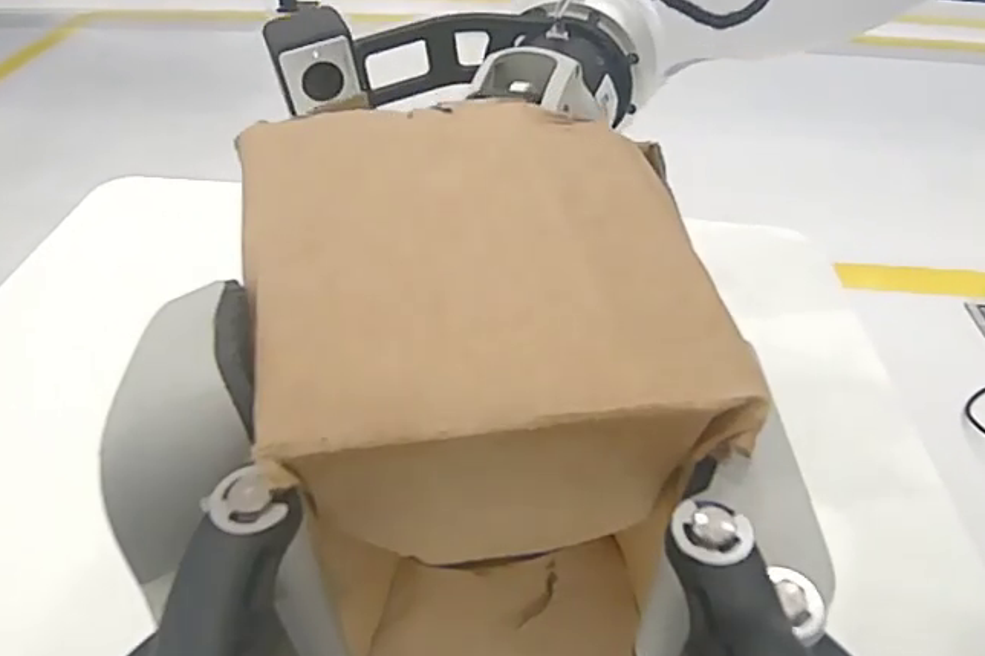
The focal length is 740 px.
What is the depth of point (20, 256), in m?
1.599
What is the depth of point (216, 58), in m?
2.555
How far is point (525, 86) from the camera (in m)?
0.274
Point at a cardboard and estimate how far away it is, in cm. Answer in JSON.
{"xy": [505, 358], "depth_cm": 10.0}
